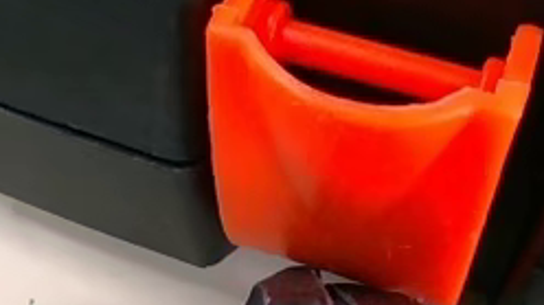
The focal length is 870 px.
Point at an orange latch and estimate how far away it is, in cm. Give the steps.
Pixel: (360, 191)
Opposite edges: (208, 79), (501, 172)
Apparent size = √((501 - 208)² + (172 - 79)²) = 307 px
True size ≈ 2.5 cm
Distance from the camera = focal length · true size / apparent size = 870 · 2.5 / 307 = 7.1 cm
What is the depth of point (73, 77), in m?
0.082
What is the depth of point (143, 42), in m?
0.074
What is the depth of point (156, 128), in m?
0.085
